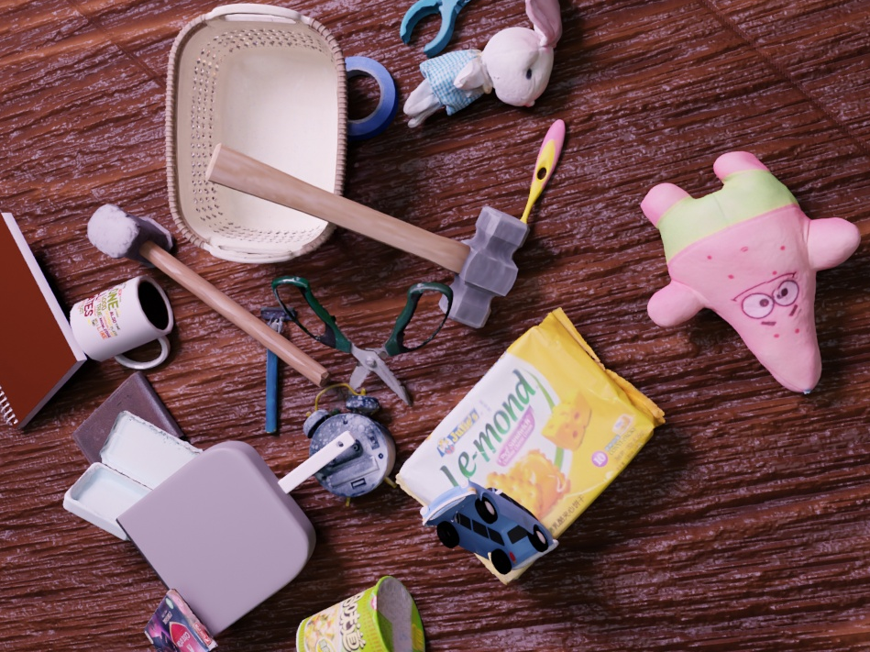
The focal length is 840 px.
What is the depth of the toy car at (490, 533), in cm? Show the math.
Opposite edges: (441, 494), (534, 560)
Real span ≈ 10.3 cm
Span in pixels = √((534 − 441)² + (560 − 494)²) = 114 px
Depth = focal length × real span / span in pixels = 840 × 10.3 / 114 = 75.9 cm
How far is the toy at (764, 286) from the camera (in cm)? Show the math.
Opposite edges: (655, 186), (814, 387)
Real span ≈ 24.1 cm
Span in pixels = √((814 − 655)² + (387 − 186)²) = 256 px
Depth = focal length × real span / span in pixels = 840 × 24.1 / 256 = 79.1 cm
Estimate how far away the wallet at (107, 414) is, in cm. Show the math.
Opposite edges: (84, 456), (163, 403)
Real span ≈ 11.3 cm
Span in pixels = √((163 − 84)² + (456 − 403)²) = 95 px
Depth = focal length × real span / span in pixels = 840 × 11.3 / 95 = 99.9 cm
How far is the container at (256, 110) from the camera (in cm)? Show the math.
Opposite edges: (255, 3), (256, 264)
Real span ≈ 27.4 cm
Span in pixels = √((256 − 255)² + (264 − 3)²) = 261 px
Depth = focal length × real span / span in pixels = 840 × 27.4 / 261 = 88.2 cm
